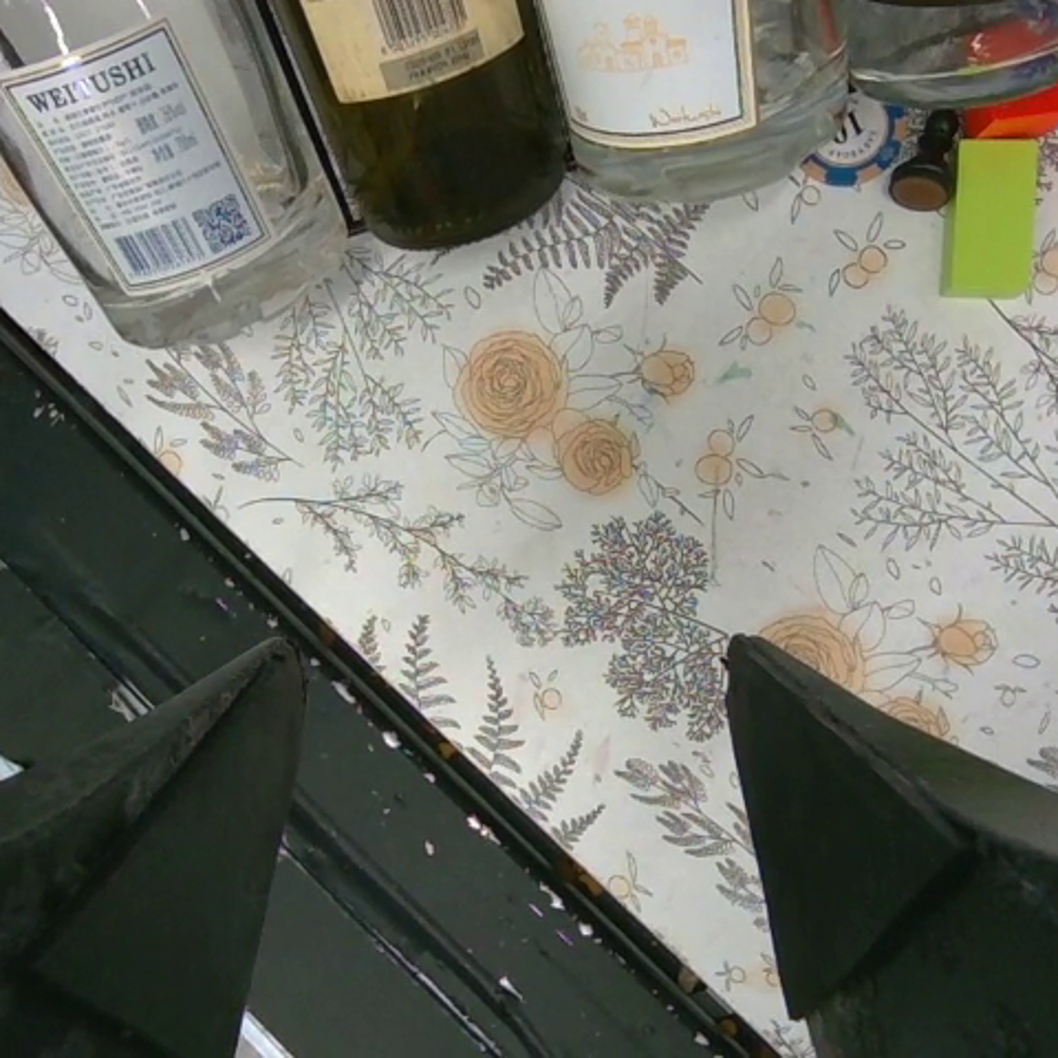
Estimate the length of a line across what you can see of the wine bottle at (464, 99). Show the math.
Physical size ≈ 7.0 cm
Edges: (324, 133), (547, 79)
Size in the image = √((547 − 324)² + (133 − 79)²) = 229 px
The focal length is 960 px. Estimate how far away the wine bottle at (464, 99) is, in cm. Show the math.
Distance = focal length × physical size ÷ size in the image = 960 × 7.0 ÷ 229 = 29.3 cm
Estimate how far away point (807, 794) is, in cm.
10.8
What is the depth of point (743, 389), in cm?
34.1
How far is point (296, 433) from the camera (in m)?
0.366
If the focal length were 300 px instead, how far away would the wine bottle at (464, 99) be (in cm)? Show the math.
Distance = focal length × physical size ÷ size in the image = 300 × 7.0 ÷ 229 = 9.2 cm
